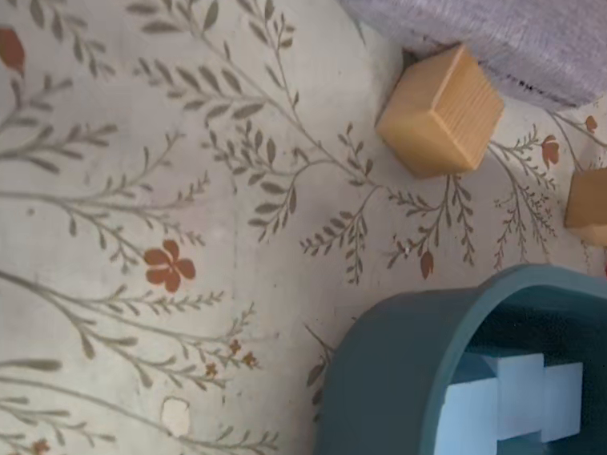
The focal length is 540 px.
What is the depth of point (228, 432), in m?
0.171
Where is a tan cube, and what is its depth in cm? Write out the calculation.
Position in the image: (444, 108)
Edge pixels: (406, 69), (477, 164)
Size in pixels = √((477 - 406)² + (164 - 69)²) = 119 px
Real size ≈ 4.3 cm
Depth = focal length · real size / size in pixels = 540 · 4.3 / 119 = 19.5 cm
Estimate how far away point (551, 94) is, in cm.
22.8
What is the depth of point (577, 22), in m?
0.208
